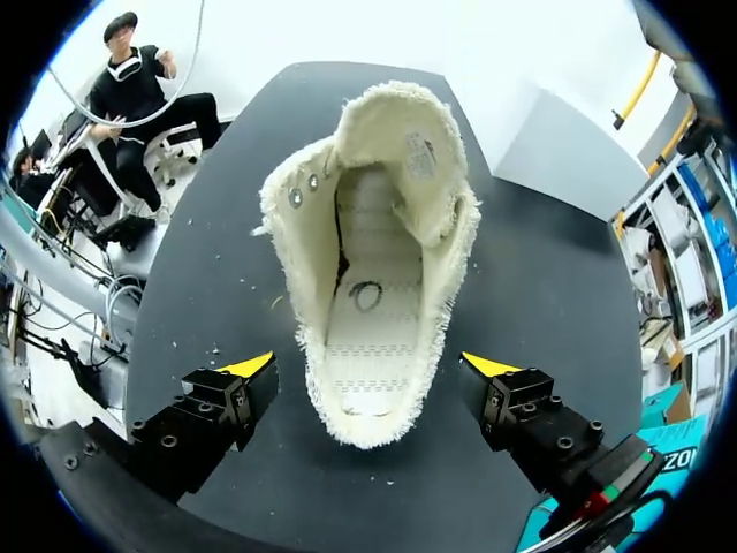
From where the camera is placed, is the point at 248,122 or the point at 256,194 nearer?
the point at 256,194

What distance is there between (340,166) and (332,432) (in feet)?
0.510

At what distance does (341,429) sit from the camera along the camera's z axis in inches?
4.08

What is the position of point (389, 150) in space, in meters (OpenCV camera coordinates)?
(0.011, -0.074, 0.133)

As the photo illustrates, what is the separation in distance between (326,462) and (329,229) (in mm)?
163

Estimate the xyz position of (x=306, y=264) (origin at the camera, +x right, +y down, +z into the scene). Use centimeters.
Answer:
(-3.3, -0.5, 12.1)

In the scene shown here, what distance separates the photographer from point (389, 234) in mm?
197

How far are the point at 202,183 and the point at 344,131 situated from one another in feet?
0.703

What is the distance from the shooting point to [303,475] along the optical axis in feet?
0.400

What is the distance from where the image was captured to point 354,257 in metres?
0.185

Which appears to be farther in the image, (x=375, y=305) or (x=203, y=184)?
(x=203, y=184)

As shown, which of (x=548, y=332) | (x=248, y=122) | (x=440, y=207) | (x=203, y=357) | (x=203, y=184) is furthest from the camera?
(x=248, y=122)

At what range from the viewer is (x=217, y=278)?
176 mm

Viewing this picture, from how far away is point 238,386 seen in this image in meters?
0.071

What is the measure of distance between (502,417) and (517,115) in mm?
288

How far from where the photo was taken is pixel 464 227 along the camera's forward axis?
9.9cm

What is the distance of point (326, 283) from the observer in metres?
0.152

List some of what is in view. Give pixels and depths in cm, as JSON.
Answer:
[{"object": "shoe", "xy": [374, 248], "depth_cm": 19.0}]
